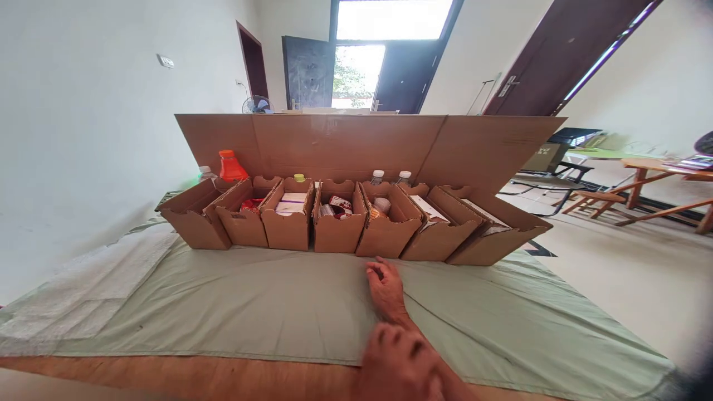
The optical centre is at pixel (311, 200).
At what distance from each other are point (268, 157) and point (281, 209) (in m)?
0.269

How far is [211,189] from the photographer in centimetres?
59.2

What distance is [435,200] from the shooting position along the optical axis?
20.52 inches

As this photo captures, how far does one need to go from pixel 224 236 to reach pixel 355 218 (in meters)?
0.357

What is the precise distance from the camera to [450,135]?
1.595ft

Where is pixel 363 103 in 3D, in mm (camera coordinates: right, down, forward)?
(2135, -5335, 7243)

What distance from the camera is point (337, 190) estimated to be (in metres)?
0.585

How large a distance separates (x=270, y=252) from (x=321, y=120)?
52.8cm

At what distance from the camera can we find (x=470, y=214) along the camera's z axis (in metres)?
0.390

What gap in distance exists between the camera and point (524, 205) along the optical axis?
6.585 ft

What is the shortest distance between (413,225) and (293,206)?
0.318m

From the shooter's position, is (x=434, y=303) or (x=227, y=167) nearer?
(x=434, y=303)

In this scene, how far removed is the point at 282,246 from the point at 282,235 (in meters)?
0.068

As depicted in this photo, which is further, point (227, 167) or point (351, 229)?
point (227, 167)

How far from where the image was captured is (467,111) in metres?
3.198

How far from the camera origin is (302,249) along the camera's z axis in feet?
1.630

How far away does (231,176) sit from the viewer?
1.950 ft

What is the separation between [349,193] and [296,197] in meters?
0.180

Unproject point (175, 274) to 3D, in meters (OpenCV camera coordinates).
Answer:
(-0.336, 0.238, 0.433)

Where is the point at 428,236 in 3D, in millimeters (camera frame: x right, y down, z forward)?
(257, 100, 387)
